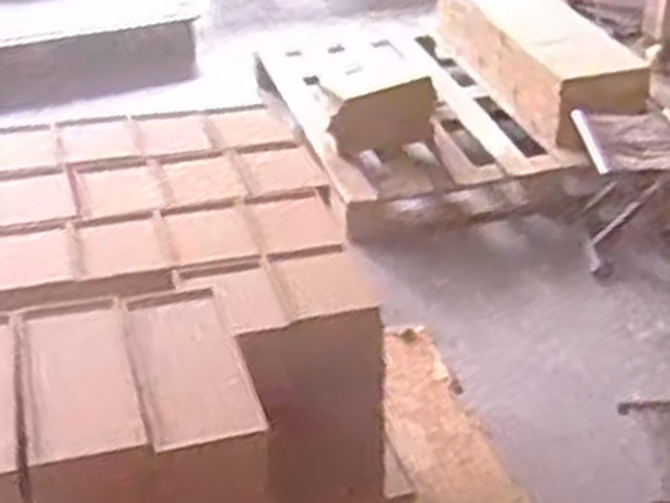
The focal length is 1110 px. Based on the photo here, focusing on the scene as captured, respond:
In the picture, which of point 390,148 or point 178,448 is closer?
point 178,448

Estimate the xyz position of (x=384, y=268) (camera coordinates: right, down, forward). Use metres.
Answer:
(0.120, 0.042, 2.685)

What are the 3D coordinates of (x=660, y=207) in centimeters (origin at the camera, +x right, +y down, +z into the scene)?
(76.7, -10.5, 257.9)

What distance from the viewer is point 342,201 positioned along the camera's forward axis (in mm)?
2662

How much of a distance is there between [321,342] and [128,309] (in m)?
0.233

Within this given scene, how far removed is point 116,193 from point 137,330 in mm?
458

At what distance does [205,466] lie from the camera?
104.2cm

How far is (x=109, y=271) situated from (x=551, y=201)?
5.181ft

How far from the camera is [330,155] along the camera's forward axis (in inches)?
111.25

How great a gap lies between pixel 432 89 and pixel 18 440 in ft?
6.688

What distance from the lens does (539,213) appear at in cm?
278.2

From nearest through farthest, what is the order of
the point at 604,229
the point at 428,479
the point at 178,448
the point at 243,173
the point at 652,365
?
the point at 178,448 → the point at 243,173 → the point at 428,479 → the point at 652,365 → the point at 604,229

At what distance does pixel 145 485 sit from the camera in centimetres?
104.1

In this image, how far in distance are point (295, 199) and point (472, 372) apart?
3.176ft

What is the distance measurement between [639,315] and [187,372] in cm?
159.0

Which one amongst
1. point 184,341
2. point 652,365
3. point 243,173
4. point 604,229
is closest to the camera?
point 184,341

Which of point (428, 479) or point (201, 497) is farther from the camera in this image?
point (428, 479)

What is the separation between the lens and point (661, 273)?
8.404ft

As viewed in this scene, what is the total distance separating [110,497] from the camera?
104.2 cm

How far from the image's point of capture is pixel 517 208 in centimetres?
279.6

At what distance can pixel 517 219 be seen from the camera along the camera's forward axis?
2.786 meters

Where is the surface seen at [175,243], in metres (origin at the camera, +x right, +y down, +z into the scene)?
(-0.204, -0.011, 1.457)

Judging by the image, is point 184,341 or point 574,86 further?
point 574,86
